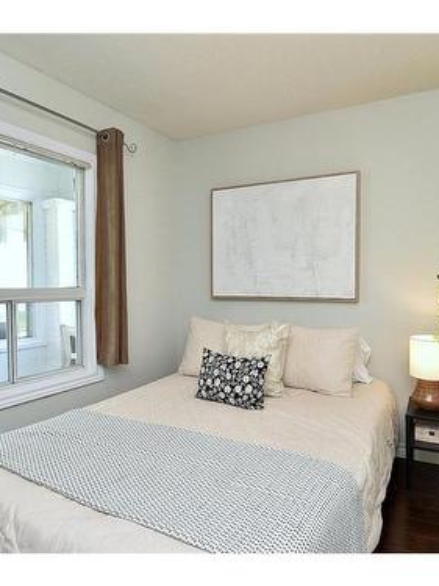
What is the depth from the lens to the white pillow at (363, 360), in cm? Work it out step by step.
Edges: (362, 337), (362, 384)
Physical span across the line of sight ≈ 32.2 cm
Span in pixels = 384 - 337 = 47 px
Focal length ≈ 370 px
Depth = focal length · physical span / span in pixels = 370 · 32.2 / 47 = 253.5 cm
